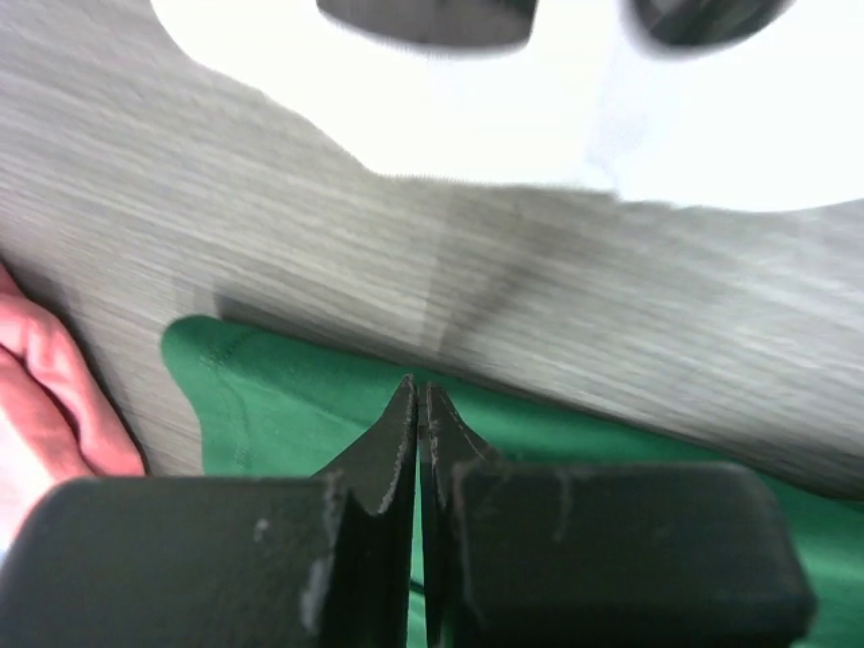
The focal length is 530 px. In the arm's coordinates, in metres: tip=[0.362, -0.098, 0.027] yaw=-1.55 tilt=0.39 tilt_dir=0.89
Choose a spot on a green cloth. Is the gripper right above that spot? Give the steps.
Green cloth: at (280, 404)
Going straight down, the gripper lands at: (435, 361)
Offset right in the image ≈ -0.044 m
Offset up in the image ≈ -0.013 m
Image right, in the arm's axes = (cos(yaw), sin(yaw)) = (cos(-1.55), sin(-1.55)) = (0.021, -1.000)
Image up, in the arm's axes = (-sin(yaw), cos(yaw)) = (1.000, 0.021)
Move = offset right × image right + offset up × image up = -0.044 × (0.021, -1.000) + (-0.013) × (1.000, 0.021) = (-0.014, 0.044) m
Goal = tip + move = (0.362, -0.098) + (-0.014, 0.044) = (0.348, -0.054) m
Distance to move = √((-0.014)² + 0.044²) = 0.046 m
Lined up (within 0.02 m)? 0.046 ≥ 0.02, so no
